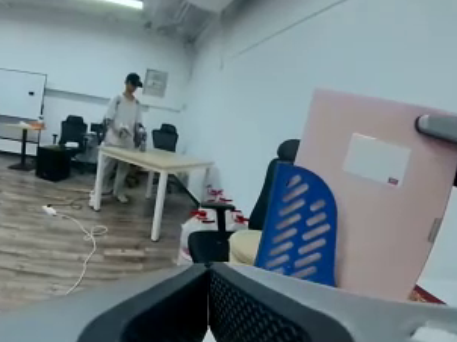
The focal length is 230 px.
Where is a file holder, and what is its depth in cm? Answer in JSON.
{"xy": [298, 224], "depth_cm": 34.8}
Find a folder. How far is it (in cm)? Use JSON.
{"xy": [380, 198], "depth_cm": 27.8}
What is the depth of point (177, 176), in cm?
479.3
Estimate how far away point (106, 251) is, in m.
1.750
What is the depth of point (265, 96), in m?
2.099
